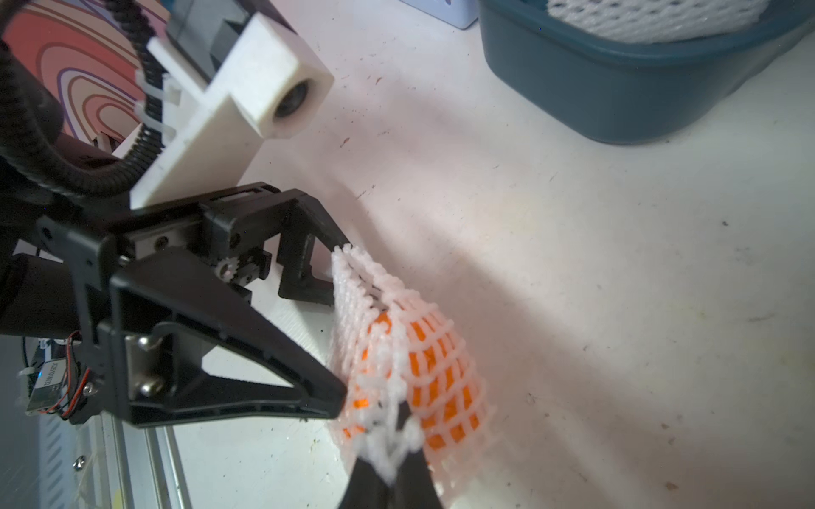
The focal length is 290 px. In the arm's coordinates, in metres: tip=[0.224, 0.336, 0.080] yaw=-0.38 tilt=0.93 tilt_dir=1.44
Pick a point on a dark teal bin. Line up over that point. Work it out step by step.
Dark teal bin: pixel (624, 92)
Spot straight below the gripper: (435, 408)
Gap right in the picture ≈ 0.104 m
Gap up in the picture ≈ 0.122 m
Picture right, in the arm's axes = (cos(yaw), sin(yaw)) = (cos(-0.38), sin(-0.38)) = (0.929, -0.371)
Picture up, in the arm's axes = (-sin(yaw), cos(yaw)) = (0.371, 0.929)
Move = gap right · picture right + gap up · picture up = 0.104 · (0.929, -0.371) + 0.122 · (0.371, 0.929) = (0.142, 0.075) m
Goal = tip + move = (0.224, 0.336) + (0.142, 0.075) = (0.366, 0.411) m
Length of the move = √(0.142² + 0.075²) = 0.161 m
Already lined up (within 0.02 m)? 0.161 ≥ 0.02, so no
